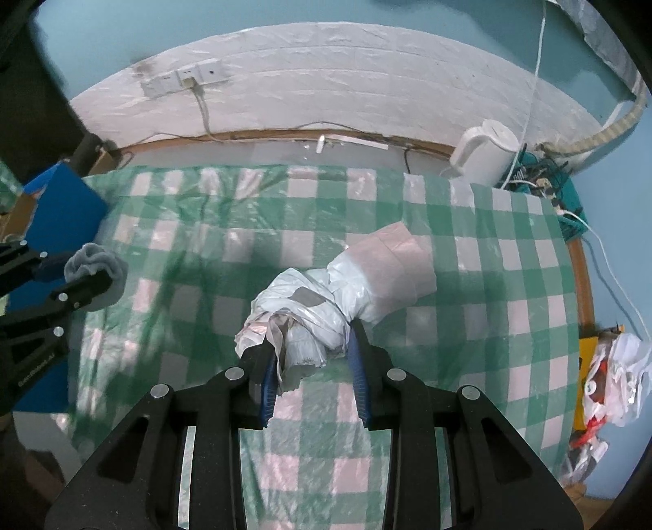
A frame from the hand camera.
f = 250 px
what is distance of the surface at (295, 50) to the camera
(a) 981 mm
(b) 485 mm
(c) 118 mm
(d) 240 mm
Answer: (b) 485 mm
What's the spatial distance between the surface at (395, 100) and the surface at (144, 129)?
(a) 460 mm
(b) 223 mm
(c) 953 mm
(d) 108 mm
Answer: (c) 953 mm
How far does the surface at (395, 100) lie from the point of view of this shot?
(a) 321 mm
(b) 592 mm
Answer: (b) 592 mm
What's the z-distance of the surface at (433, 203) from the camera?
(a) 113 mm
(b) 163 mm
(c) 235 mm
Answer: (c) 235 mm
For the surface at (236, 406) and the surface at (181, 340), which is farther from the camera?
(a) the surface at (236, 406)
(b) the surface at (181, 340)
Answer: (b) the surface at (181, 340)
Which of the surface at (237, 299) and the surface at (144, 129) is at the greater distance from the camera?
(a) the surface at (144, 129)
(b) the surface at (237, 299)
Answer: (a) the surface at (144, 129)
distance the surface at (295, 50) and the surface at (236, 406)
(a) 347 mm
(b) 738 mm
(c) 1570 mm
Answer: (b) 738 mm
